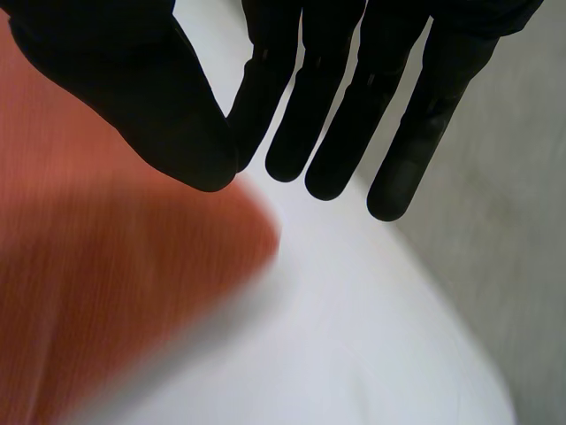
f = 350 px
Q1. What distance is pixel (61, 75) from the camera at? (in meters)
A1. It's 0.063 m away.

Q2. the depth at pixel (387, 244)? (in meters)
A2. About 0.552 m.

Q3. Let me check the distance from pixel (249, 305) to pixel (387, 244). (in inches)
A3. That's roughly 14.4 in.

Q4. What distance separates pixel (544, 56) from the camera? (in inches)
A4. It's roughly 19.4 in from the lens.

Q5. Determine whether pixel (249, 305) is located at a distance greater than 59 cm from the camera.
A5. Nope

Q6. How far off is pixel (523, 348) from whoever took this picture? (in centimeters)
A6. The depth is 54.9 cm.

